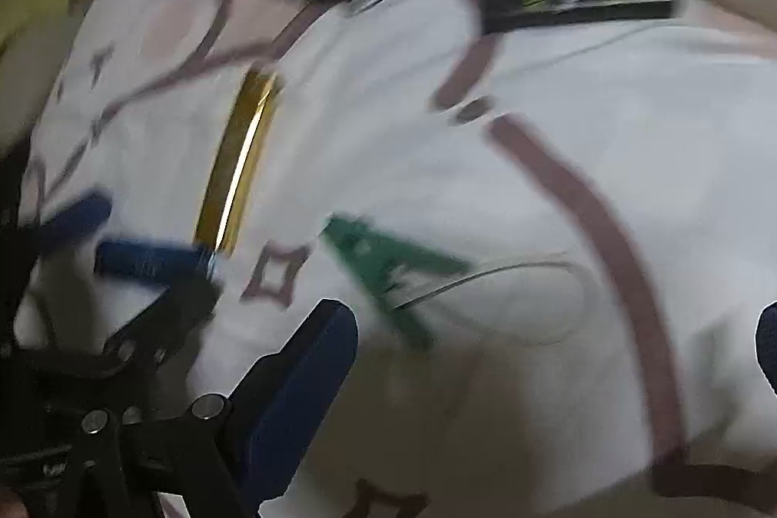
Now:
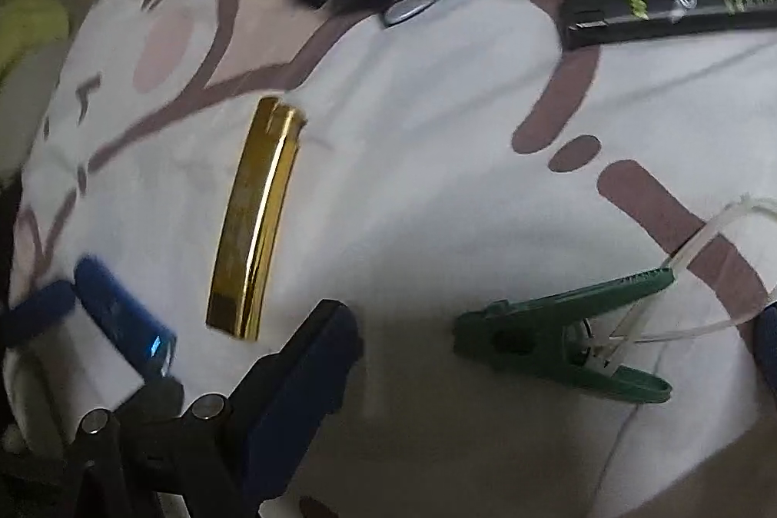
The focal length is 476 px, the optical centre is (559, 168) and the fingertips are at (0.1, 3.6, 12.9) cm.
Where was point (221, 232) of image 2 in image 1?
[212, 170]
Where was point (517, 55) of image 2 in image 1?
[443, 38]
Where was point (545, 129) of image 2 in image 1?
[455, 92]
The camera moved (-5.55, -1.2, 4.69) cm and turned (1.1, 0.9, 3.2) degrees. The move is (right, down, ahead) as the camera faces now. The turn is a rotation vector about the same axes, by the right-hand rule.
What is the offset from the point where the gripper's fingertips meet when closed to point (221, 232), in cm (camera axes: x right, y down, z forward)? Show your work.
Match in image 1: (212, 170)
Lens distortion: too large to triangulate
Depth by eye ≈ 12.2 cm
Right of the camera ≈ -10.7 cm
Down from the camera ≈ 2.0 cm
From the fingertips = (right, down, depth) − fingertips = (-10.7, 2.0, 12.2) − (0.1, 3.6, 12.9) = (-10.8, -1.6, -0.7) cm
Is that point where the fingertips would close? no
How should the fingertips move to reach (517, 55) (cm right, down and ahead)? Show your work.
Match in image 1: (443, 38)
Lens distortion: too large to triangulate
Depth by eye ≈ 14.3 cm
Right of the camera = (x − centre x) × depth ÷ focal length = (517 − 559) × 14.3 ÷ 476 = -1.3 cm
Down from the camera = (y − centre y) × depth ÷ focal length = (55 − 168) × 14.3 ÷ 476 = -3.4 cm
From the fingertips = (right, down, depth) − fingertips = (-1.3, -3.4, 14.3) − (0.1, 3.6, 12.9) = (-1.4, -7.0, 1.4) cm
Is that point where the fingertips would close? no
